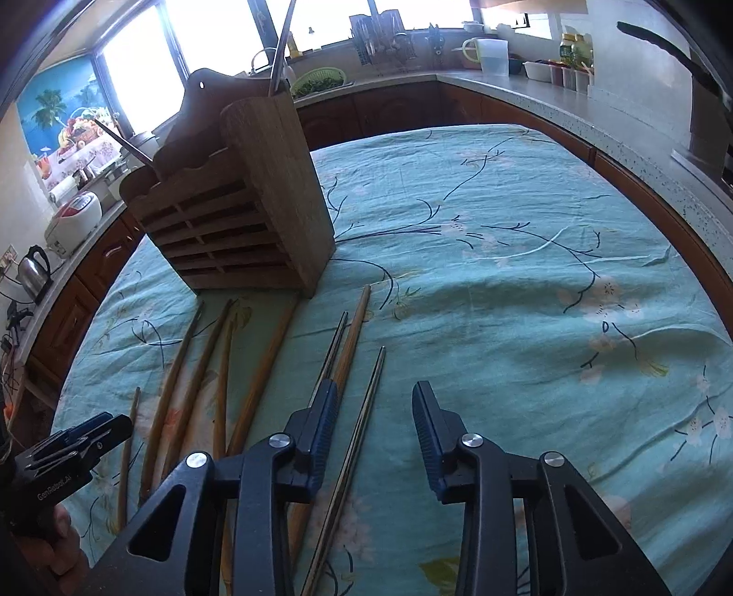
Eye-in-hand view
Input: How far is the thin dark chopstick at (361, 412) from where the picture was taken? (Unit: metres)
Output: 0.135 metres
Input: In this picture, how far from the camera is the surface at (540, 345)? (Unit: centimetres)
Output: 13.2 centimetres
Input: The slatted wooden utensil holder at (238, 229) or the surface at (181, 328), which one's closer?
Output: the slatted wooden utensil holder at (238, 229)
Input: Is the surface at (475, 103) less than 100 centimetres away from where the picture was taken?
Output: yes
